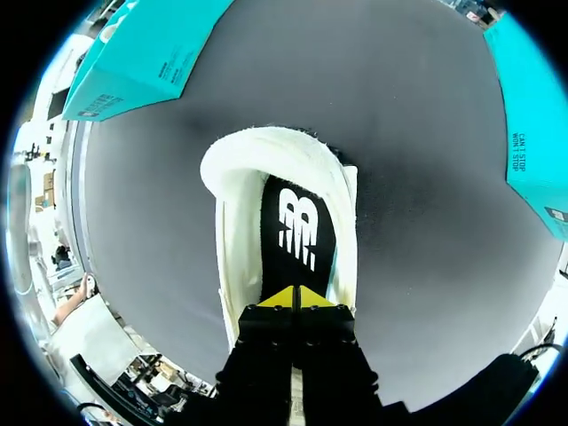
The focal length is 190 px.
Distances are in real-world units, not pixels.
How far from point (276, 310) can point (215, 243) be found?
15.0 centimetres

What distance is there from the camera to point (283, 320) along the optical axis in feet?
0.216

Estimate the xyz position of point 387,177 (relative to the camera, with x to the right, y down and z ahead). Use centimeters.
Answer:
(8.0, -3.6, 15.1)

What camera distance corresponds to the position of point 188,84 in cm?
16.1

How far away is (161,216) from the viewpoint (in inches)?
8.08

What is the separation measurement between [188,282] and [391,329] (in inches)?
11.06

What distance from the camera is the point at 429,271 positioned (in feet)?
0.527

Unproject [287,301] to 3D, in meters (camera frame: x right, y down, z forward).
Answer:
(-0.006, 0.042, 0.088)

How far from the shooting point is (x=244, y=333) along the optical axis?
0.066 meters

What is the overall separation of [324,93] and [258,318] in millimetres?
179

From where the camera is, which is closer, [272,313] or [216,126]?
[272,313]

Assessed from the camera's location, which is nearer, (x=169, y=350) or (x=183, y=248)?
(x=183, y=248)

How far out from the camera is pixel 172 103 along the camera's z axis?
16.9 cm

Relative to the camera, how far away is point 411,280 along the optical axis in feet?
0.546

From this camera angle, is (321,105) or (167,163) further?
(167,163)

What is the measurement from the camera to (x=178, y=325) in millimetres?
260

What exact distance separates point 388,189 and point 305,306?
4.95 inches

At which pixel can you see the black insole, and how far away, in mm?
(297, 231), 134 mm
